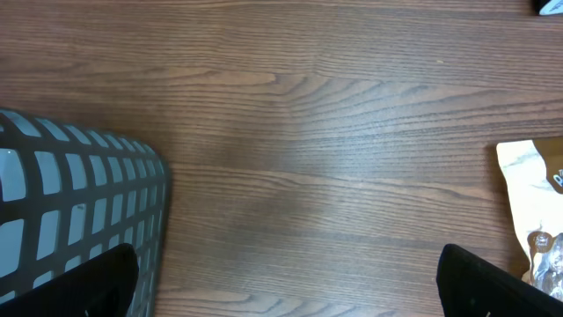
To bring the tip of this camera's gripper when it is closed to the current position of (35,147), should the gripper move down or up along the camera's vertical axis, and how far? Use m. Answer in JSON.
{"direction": "up", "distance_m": 0.041}

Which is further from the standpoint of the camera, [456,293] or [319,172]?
[319,172]

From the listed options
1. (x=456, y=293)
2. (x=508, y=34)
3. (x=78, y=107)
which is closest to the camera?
(x=456, y=293)

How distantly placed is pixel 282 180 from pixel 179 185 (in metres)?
0.14

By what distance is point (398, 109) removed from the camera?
1.148 feet

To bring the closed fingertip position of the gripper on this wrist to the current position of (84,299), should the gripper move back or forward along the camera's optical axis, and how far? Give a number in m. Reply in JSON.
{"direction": "back", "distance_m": 0.024}

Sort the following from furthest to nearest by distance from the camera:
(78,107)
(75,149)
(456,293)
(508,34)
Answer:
(78,107)
(508,34)
(75,149)
(456,293)

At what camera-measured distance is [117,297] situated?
0.09 meters

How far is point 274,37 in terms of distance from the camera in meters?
0.36

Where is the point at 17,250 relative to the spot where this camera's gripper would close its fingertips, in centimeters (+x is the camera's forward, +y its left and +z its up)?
(5.0, 13.5, -1.3)

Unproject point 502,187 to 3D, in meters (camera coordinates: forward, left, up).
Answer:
(0.343, -0.267, -0.035)

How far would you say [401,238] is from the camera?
1.158ft

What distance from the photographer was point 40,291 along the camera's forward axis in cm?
6.3

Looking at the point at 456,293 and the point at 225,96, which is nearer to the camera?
the point at 456,293

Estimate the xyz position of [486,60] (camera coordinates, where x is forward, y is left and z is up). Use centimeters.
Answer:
(34.1, -24.5, 12.0)

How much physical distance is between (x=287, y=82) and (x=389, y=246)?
241mm

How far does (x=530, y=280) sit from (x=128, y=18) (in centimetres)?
60.1

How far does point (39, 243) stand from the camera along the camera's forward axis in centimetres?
15.8

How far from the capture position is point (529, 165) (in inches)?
13.37

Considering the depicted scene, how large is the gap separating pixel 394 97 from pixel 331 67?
3.39 inches

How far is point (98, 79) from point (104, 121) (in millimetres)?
56

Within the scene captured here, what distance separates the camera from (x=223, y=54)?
36.5 centimetres

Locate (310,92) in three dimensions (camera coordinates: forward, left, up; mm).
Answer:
(357, -35, 83)

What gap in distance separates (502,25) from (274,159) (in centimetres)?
31.9

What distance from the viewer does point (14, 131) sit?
0.15 meters

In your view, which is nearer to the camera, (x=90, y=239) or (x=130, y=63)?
(x=90, y=239)

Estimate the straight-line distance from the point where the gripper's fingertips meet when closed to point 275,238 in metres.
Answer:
0.28
